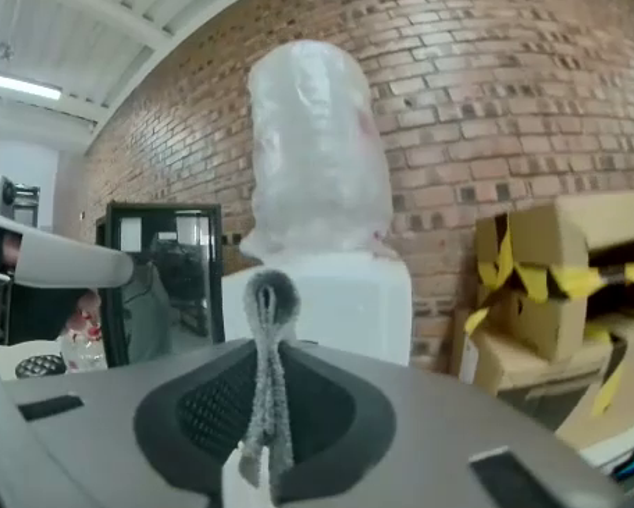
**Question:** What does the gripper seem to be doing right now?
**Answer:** Possibly holding a grey fuzzy strip

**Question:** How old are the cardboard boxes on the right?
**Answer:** I can't tell their age from a photo.

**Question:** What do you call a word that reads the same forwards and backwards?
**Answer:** It's called a palindrome.

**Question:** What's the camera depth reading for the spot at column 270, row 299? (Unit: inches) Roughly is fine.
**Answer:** 4

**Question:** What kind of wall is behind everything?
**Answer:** It's an exposed brick wall.

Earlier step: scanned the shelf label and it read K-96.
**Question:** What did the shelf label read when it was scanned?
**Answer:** K-96

